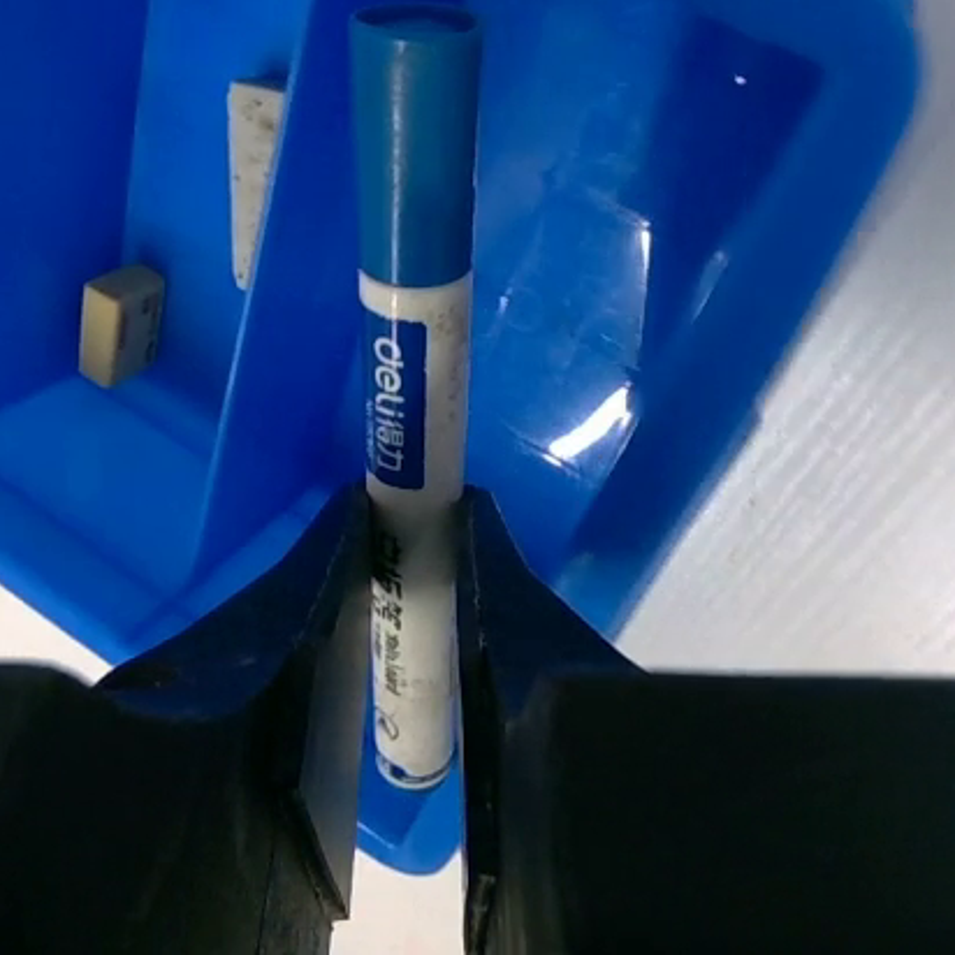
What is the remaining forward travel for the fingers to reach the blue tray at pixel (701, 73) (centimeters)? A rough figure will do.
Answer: About 9 cm along the axis.
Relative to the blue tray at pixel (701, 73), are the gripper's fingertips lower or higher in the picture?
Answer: The gripper's fingertips are lower in the picture.
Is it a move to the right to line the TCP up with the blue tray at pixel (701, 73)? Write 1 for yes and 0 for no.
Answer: 1
